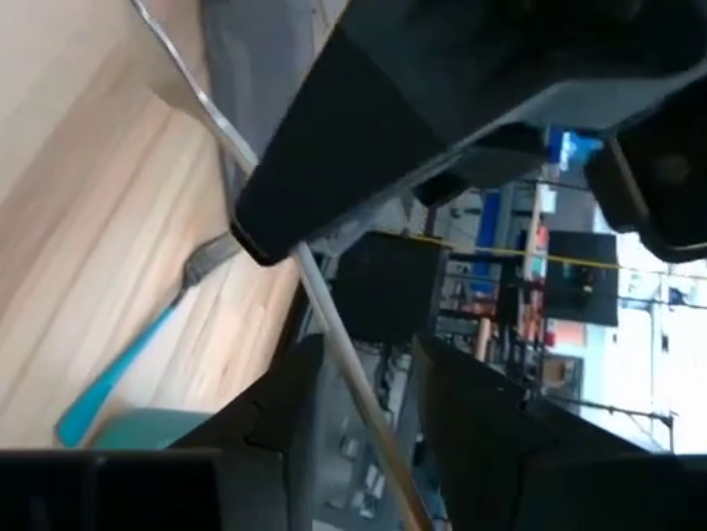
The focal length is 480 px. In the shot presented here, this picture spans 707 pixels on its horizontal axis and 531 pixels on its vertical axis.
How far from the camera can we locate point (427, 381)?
100mm

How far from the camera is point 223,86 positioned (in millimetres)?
315

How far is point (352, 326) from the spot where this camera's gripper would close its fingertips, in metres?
2.37

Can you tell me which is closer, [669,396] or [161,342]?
[161,342]

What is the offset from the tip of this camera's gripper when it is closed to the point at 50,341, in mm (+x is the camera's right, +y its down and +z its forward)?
(-154, 18, 117)

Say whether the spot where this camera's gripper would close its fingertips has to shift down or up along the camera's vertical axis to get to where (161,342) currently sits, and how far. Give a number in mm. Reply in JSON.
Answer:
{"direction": "down", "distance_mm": 30}

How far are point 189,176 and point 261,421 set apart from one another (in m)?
0.27

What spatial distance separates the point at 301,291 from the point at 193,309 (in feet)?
0.52

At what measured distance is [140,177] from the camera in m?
0.27

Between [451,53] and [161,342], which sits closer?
[451,53]

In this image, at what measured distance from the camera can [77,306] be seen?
23.9 centimetres

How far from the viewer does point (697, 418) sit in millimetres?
3305

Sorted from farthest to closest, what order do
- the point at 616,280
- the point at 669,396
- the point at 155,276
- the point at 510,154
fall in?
the point at 669,396
the point at 616,280
the point at 155,276
the point at 510,154

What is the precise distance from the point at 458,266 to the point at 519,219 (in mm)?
979

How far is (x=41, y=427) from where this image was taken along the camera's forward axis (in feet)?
0.75

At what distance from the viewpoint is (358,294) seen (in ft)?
8.06

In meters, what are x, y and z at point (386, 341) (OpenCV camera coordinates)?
(0.163, 0.379, 2.399)

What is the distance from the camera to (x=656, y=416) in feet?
10.41

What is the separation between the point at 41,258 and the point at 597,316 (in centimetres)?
332.5

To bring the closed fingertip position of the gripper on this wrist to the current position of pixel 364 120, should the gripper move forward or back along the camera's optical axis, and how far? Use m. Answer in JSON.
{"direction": "back", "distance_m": 0.026}

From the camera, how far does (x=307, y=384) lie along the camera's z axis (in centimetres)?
7.9

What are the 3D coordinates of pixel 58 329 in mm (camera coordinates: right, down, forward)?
(-148, 32, 230)

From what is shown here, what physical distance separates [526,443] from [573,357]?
3.60m

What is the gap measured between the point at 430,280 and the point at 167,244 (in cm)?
213.1

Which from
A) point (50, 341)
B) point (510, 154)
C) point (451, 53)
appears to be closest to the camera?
point (451, 53)

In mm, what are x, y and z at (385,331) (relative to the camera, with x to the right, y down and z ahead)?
(156, 329, 2410)

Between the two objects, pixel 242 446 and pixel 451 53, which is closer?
pixel 242 446
